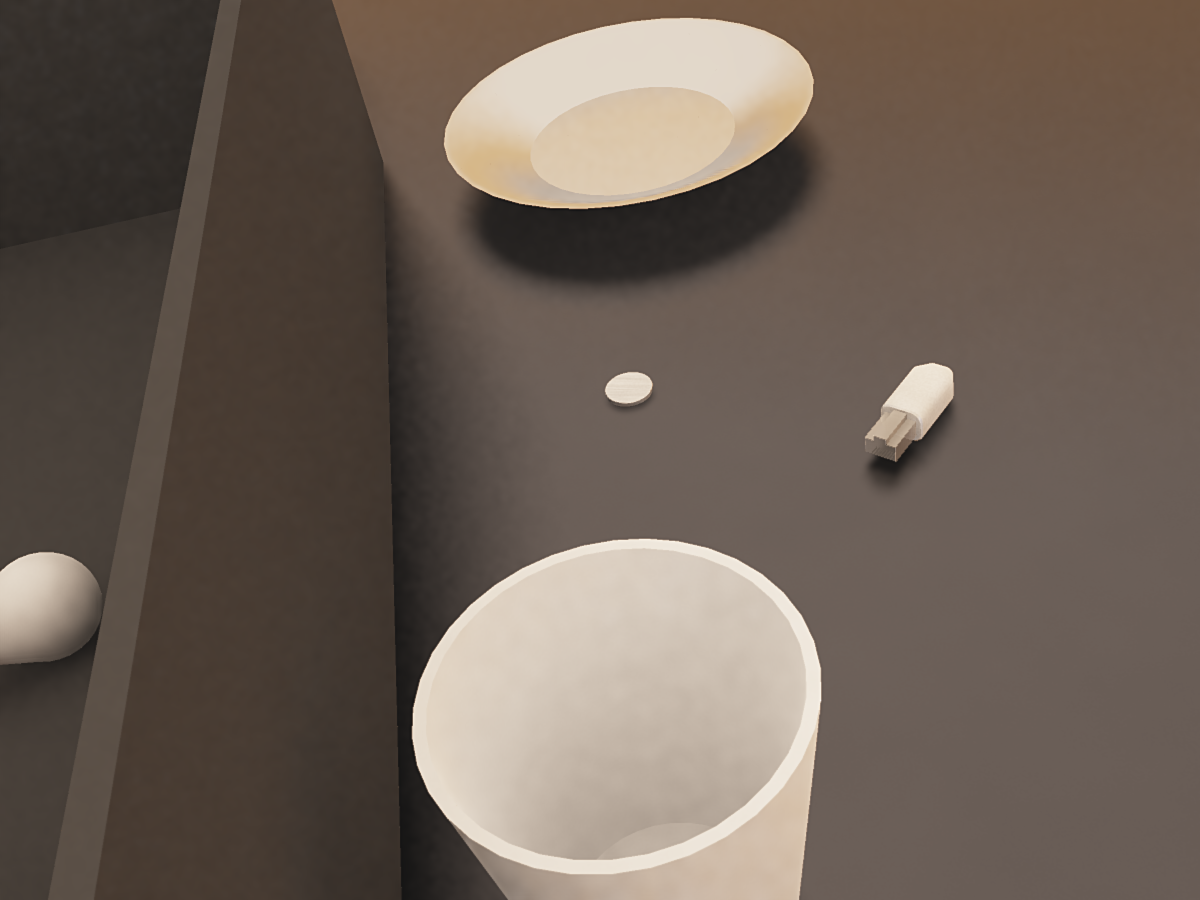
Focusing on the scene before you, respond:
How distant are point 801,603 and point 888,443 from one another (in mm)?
69

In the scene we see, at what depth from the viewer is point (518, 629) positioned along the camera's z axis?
32.9 centimetres

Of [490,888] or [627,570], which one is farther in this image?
[490,888]

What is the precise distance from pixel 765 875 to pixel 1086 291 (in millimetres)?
314

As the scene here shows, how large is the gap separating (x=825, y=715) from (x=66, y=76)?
46.4 cm

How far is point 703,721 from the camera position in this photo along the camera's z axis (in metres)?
0.352

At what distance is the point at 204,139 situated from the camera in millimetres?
364

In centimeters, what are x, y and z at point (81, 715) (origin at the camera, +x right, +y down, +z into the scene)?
(-16.8, 8.6, 44.7)

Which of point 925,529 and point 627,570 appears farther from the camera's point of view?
point 925,529

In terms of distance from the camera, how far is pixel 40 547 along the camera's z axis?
513 millimetres

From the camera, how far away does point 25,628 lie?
1.457ft

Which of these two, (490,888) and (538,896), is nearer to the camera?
(538,896)

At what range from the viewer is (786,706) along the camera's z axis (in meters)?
0.316

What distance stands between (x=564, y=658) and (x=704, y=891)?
0.079 meters

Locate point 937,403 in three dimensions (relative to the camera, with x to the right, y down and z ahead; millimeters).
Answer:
(117, -16, 476)

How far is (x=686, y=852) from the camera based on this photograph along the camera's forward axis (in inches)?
10.34

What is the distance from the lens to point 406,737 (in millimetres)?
421
